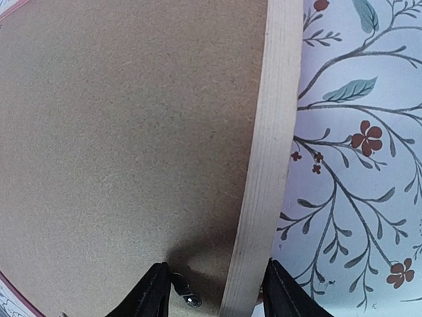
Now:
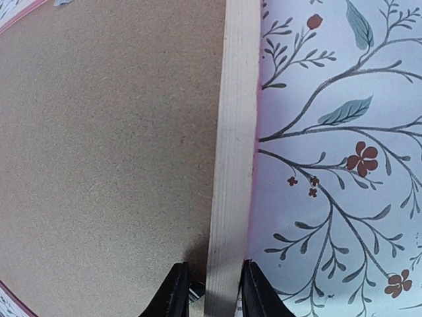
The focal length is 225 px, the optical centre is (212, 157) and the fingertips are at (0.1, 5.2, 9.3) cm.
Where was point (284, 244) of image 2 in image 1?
[286, 223]
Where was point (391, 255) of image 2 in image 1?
[395, 242]
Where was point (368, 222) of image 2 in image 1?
[372, 204]
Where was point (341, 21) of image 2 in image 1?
[347, 6]
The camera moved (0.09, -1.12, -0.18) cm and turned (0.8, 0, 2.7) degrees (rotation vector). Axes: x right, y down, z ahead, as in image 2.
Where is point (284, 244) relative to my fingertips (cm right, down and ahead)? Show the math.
In image 1: (286, 223)
Lens distortion: too large to triangulate
Depth ≈ 9.5 cm
Right of the camera ≈ 3.3 cm
Down from the camera ≈ 4.0 cm
From the fingertips = (right, down, depth) − fingertips = (3.3, 4.0, 9.5) − (0.1, 5.2, 9.3) = (3.2, -1.2, 0.2) cm
Would closing now pinch that exact spot? maybe
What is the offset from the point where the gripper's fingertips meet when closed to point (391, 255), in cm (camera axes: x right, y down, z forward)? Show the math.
In image 1: (395, 242)
Lens distortion: too large to triangulate
Depth ≈ 8.1 cm
Right of the camera ≈ 9.1 cm
Down from the camera ≈ 5.0 cm
From the fingertips = (right, down, depth) − fingertips = (9.1, 5.0, 8.1) − (0.1, 5.2, 9.3) = (9.0, -0.2, -1.2) cm
Would closing now pinch that exact spot? no
